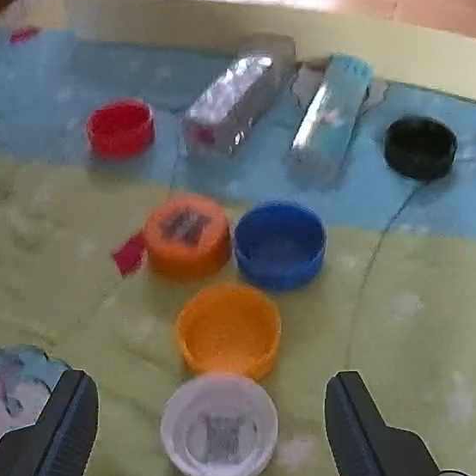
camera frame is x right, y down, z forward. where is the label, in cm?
(-1.0, -0.8, 18.3)
